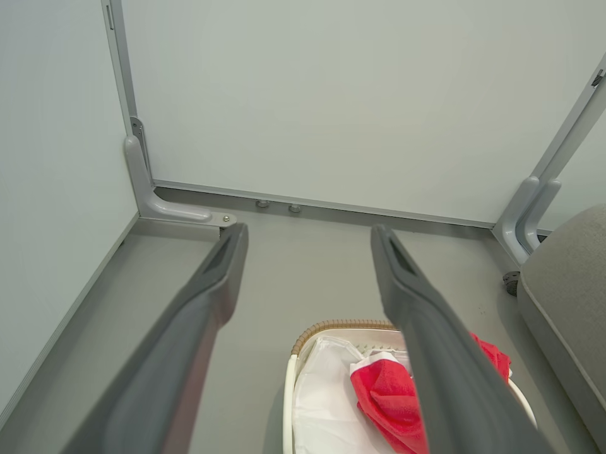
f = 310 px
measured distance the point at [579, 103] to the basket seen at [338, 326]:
0.751m
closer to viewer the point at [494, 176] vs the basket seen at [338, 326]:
the basket seen at [338, 326]
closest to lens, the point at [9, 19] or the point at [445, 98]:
the point at [9, 19]
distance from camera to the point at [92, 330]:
0.537m
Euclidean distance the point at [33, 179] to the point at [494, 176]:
0.936m
